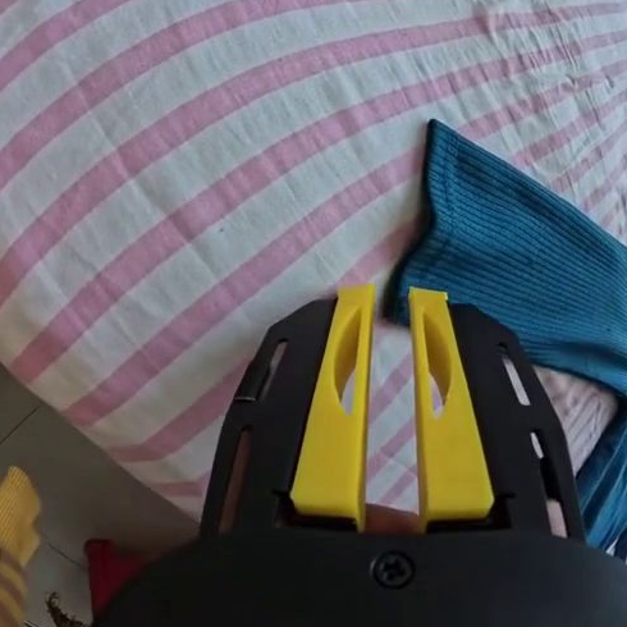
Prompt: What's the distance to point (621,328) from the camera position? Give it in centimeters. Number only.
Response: 40.7

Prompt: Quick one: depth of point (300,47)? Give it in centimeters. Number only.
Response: 18.6

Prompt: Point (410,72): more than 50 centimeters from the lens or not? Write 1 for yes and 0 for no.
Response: 0

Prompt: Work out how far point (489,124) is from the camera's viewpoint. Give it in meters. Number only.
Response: 0.259

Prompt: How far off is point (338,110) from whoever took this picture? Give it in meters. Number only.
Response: 0.206

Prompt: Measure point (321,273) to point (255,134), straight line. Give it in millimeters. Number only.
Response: 92

